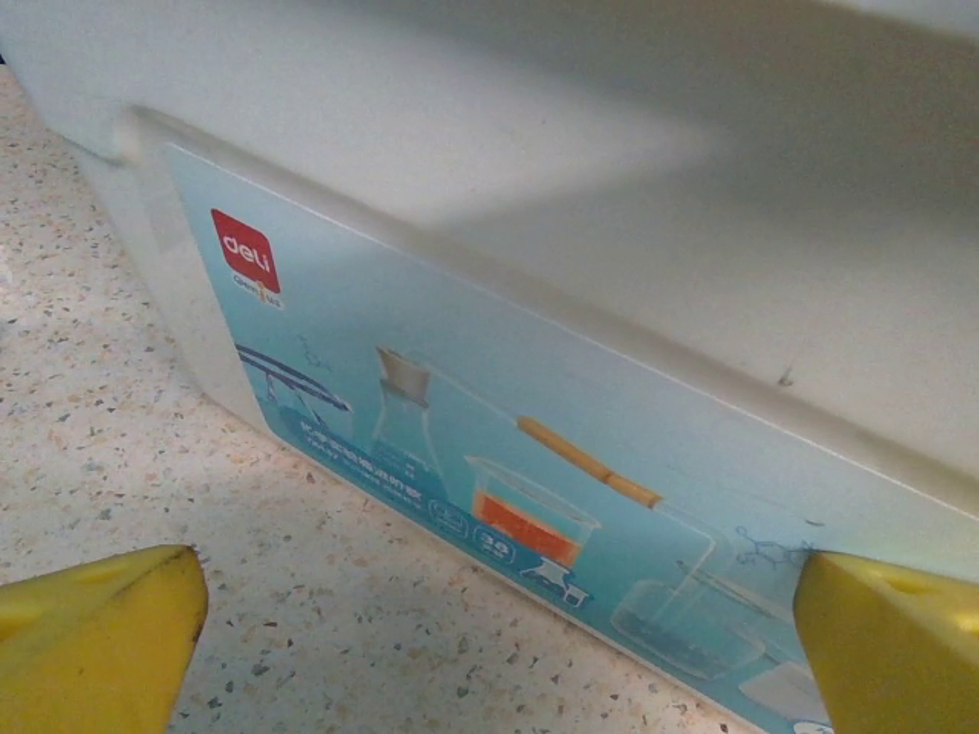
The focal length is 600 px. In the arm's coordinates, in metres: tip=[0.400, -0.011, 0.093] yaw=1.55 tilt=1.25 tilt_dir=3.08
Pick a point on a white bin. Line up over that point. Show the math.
White bin: pixel (612, 230)
Going straight down, the gripper lands at: (459, 718)
Offset right in the picture ~ 0.008 m
Offset up in the picture ~ 0.022 m
Picture right, in the arm's axes = (cos(yaw), sin(yaw)) = (cos(1.55), sin(1.55)) = (0.021, 1.000)
Picture up, in the arm's axes = (-sin(yaw), cos(yaw)) = (-1.000, 0.021)
Move = offset right * picture right + offset up * picture up = 0.008 * (0.021, 1.000) + 0.022 * (-1.000, 0.021) = (-0.022, 0.008) m
New position = tip + move = (0.400, -0.011) + (-0.022, 0.008) = (0.378, -0.003) m
Length of the move = sqrt((-0.022)**2 + 0.008**2) = 0.023 m
Lined up already (within 0.02 m)? 0.023 >= 0.02, so no
